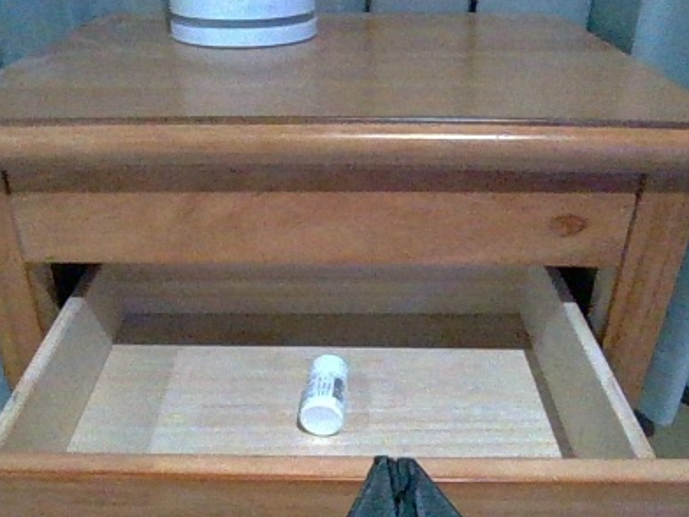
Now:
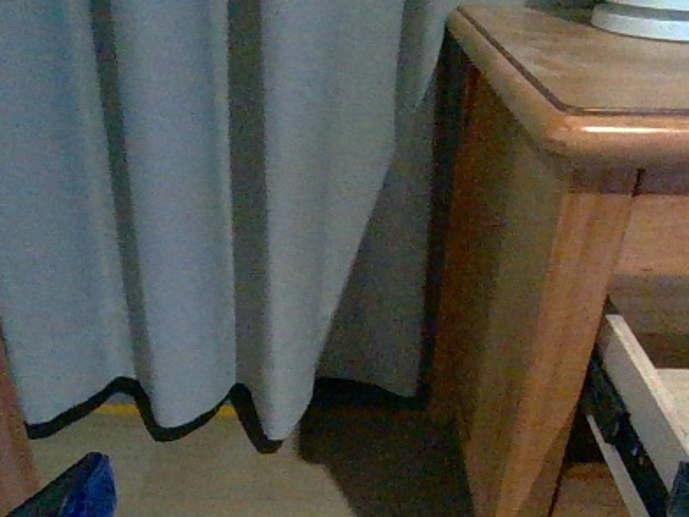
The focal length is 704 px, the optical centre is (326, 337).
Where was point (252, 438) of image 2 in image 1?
hidden
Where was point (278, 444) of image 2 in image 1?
hidden
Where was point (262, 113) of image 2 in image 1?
hidden
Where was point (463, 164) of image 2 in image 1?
hidden
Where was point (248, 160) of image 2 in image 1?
hidden
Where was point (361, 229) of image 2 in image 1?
hidden
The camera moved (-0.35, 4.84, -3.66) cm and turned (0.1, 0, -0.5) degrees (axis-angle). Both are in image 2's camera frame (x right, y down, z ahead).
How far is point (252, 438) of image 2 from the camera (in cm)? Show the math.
Same point in image 1: hidden, so can't triangulate
Estimated depth: about 89.4 cm
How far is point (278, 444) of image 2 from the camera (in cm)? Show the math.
Same point in image 1: hidden, so can't triangulate
Estimated depth: about 88.6 cm
